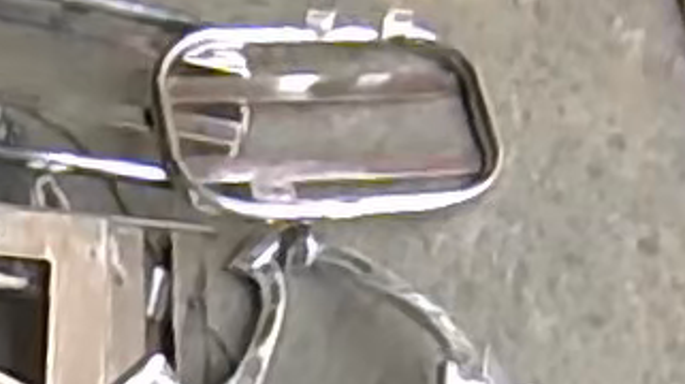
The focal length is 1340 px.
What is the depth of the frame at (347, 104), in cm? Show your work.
Edge pixels: (155, 130), (490, 102)
Real span: about 28.5 cm
Span in pixels = sqrt((490 - 155)^2 + (130 - 102)^2) = 336 px
Depth = focal length * real span / span in pixels = 1340 * 28.5 / 336 = 113.7 cm
